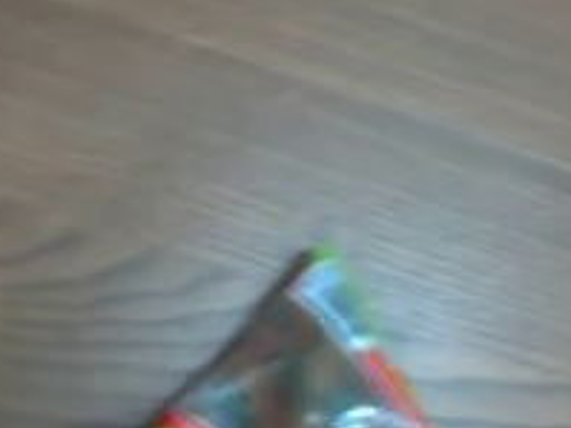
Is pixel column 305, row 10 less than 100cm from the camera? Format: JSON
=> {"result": true}
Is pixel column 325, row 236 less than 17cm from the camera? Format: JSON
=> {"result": false}
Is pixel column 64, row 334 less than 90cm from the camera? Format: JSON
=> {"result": true}
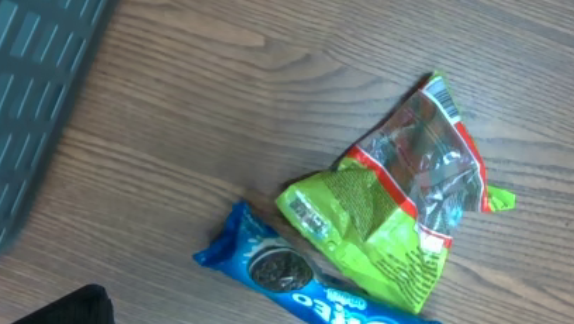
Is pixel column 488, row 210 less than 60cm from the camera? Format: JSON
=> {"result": true}
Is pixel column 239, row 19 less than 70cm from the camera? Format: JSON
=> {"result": true}
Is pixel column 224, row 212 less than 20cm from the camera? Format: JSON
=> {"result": false}
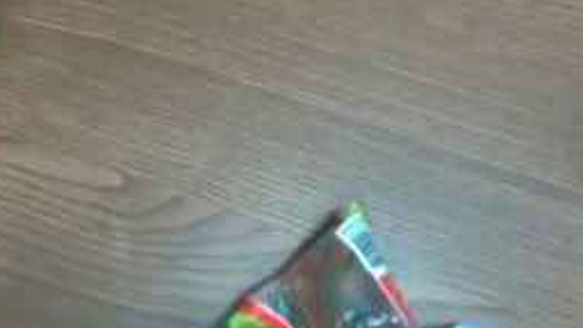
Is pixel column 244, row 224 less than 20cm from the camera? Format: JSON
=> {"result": false}
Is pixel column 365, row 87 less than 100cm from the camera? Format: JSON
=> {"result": true}
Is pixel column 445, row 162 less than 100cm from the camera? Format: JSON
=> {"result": true}
